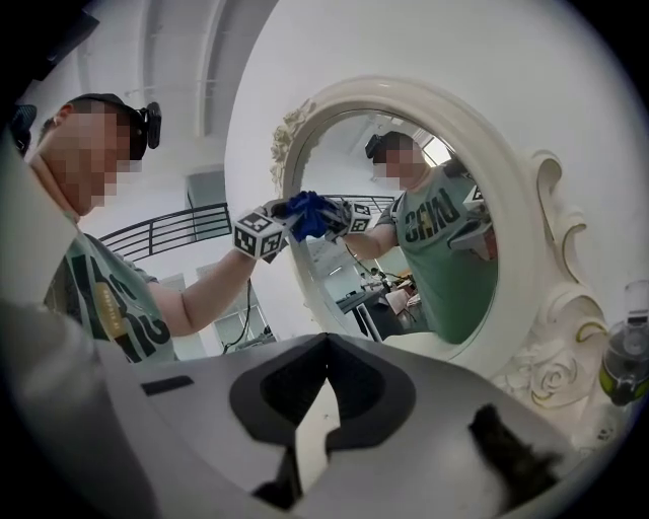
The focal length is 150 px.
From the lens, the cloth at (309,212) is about 382 mm away.
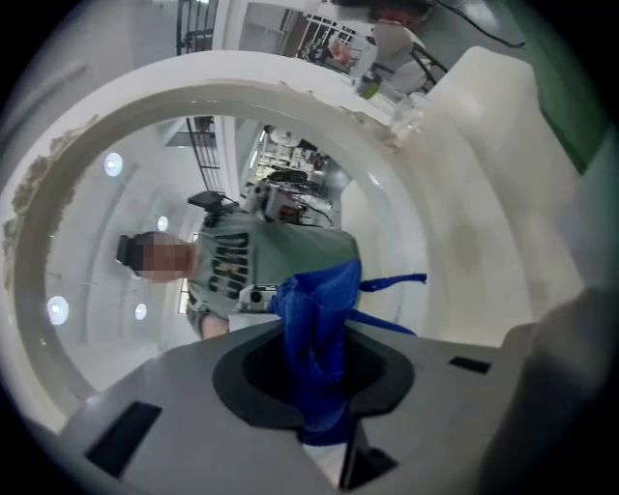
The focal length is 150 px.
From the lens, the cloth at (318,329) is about 80 mm away.
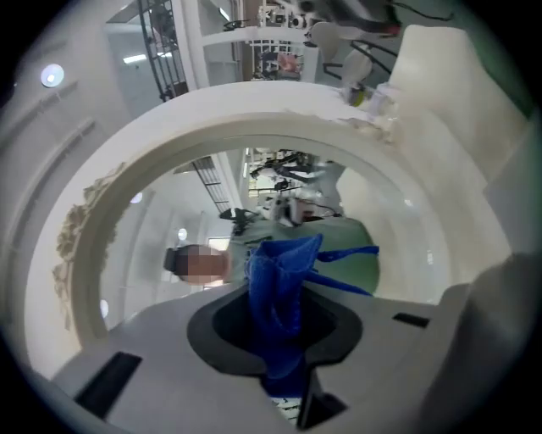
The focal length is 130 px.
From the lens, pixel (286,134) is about 223 mm away.
